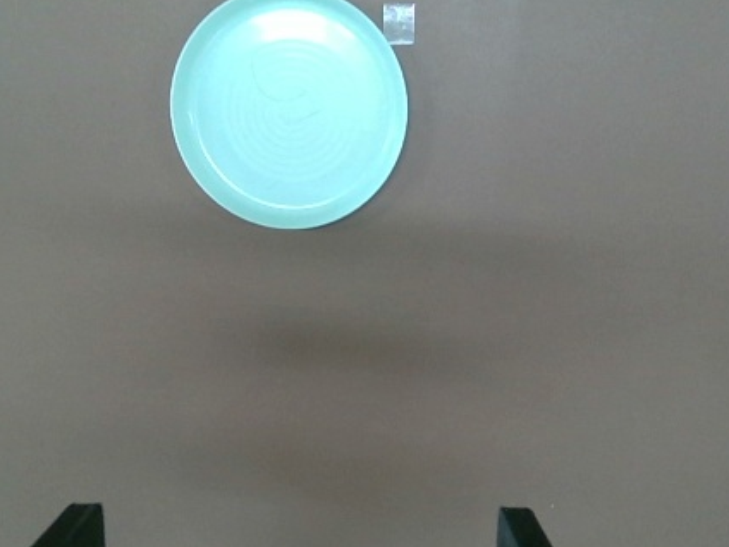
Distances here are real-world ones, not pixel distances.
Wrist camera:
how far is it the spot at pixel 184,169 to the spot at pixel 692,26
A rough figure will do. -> I get 16 in.
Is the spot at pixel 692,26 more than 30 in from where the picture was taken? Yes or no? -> No.
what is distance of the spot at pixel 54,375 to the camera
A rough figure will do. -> Maybe 23 in.
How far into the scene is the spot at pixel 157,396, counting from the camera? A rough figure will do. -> Depth: 23 in.
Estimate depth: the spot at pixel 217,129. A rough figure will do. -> It's 21 in away.
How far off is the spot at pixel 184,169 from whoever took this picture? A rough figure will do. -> It's 21 in away.
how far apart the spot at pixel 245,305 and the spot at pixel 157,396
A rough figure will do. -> Just about 5 in.
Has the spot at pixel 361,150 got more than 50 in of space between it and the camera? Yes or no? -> No.
